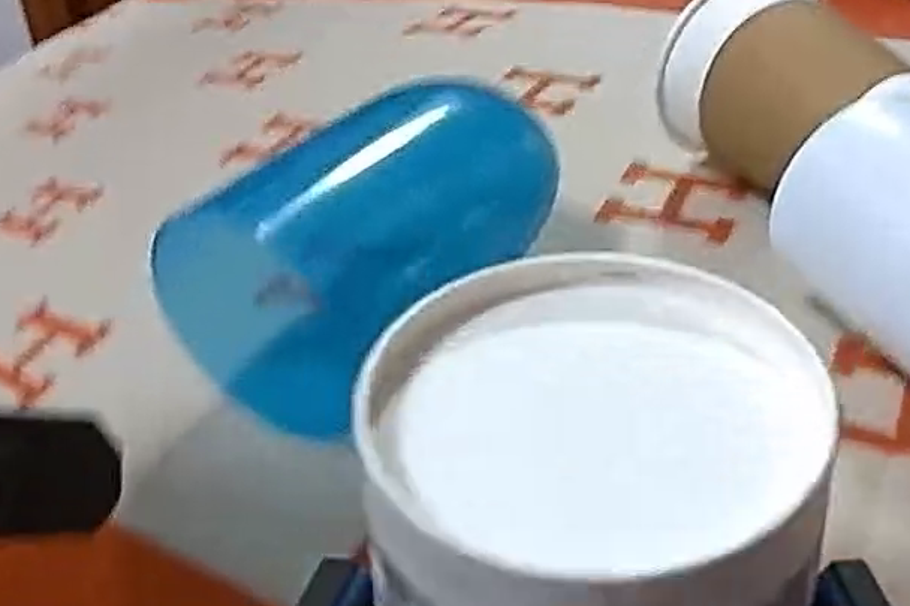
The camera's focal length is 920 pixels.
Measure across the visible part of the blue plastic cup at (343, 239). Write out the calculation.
Real span ≈ 10.8 cm
Edges: (209, 376), (491, 90)
Span in the image = √((491 − 209)² + (376 − 90)²) = 402 px
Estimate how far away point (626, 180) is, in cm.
31.2
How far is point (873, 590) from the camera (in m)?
0.11
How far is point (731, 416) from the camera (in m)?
0.10
